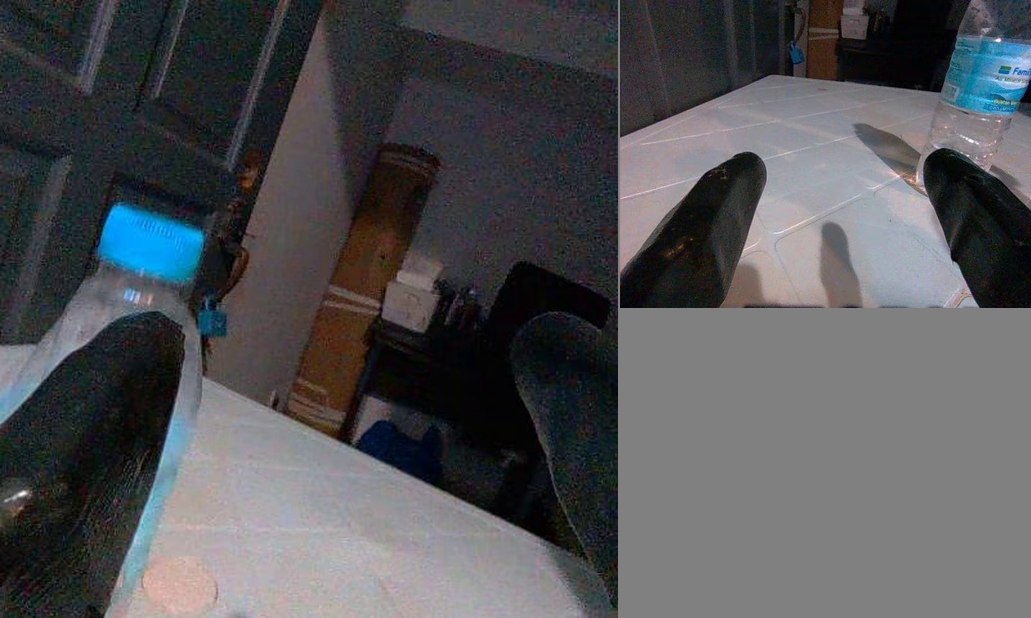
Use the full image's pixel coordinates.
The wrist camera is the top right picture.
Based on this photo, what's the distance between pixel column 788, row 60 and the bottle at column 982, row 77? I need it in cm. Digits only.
78.7
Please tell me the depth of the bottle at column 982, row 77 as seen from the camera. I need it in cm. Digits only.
19.2
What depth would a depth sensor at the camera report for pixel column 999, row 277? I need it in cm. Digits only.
6.2
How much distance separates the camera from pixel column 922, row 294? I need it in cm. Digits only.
16.2
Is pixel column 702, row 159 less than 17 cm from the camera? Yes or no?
no
